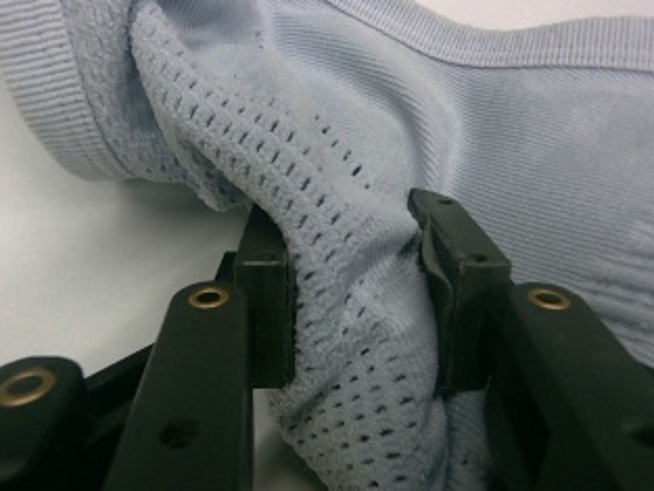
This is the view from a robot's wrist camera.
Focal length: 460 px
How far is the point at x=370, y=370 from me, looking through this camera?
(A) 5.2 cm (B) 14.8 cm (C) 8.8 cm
(C)
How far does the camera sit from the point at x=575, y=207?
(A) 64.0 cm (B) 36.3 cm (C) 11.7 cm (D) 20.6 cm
(C)
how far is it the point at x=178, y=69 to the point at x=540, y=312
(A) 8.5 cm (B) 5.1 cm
(A)
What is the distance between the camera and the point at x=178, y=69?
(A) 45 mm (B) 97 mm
(B)
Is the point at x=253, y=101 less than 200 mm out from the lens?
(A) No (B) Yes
(B)
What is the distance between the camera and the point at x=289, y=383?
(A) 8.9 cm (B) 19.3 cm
(A)
